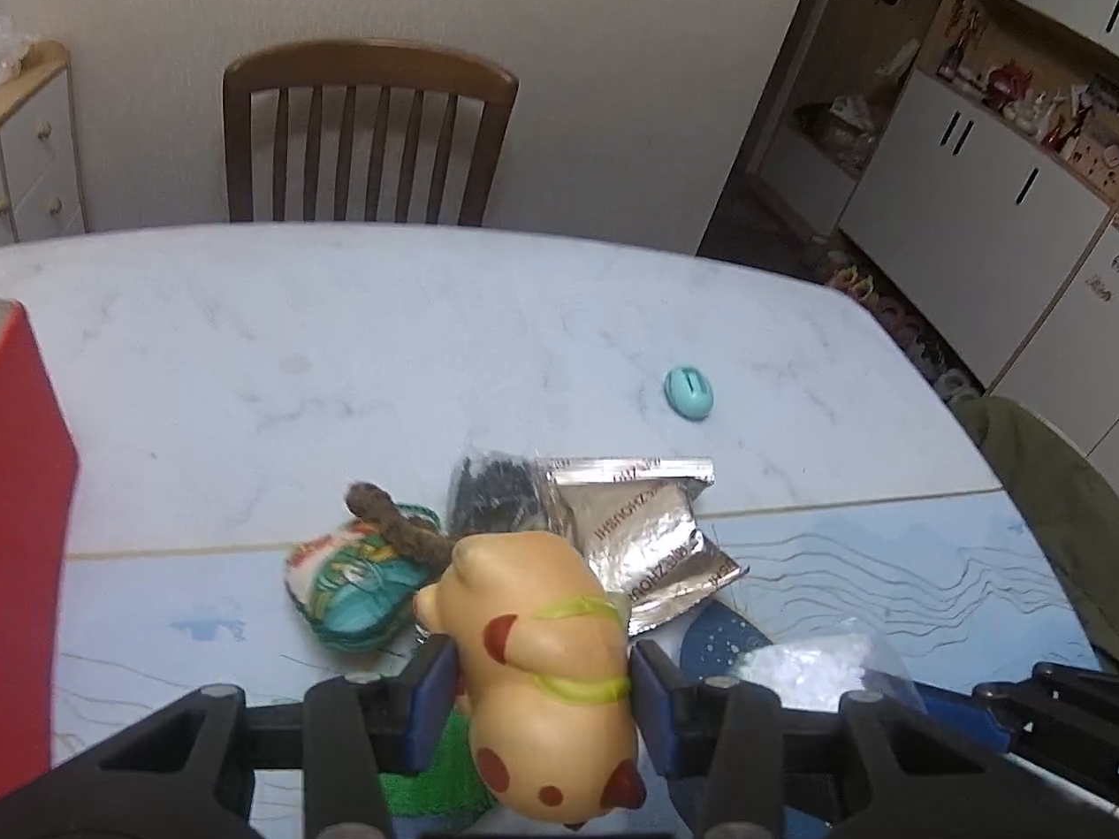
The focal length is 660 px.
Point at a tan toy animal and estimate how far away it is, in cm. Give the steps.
Position in the image: (539, 635)
Opposite edges: (486, 534), (599, 815)
Span in the image = sqrt((599 - 486)^2 + (815 - 534)^2) = 303 px
Real span: about 7.2 cm
Distance from the camera = focal length * real span / span in the image = 660 * 7.2 / 303 = 15.7 cm
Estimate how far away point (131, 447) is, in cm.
30.8
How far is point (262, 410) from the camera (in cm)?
34.7
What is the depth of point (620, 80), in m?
1.028
